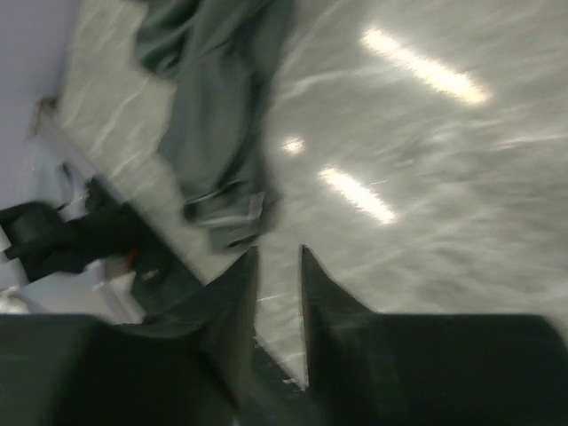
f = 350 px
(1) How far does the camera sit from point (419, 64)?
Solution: ~0.278 m
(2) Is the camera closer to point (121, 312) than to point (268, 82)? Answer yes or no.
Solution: No
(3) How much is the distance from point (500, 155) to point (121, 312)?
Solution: ~0.549 m
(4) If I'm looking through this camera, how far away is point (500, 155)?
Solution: ~0.257 m
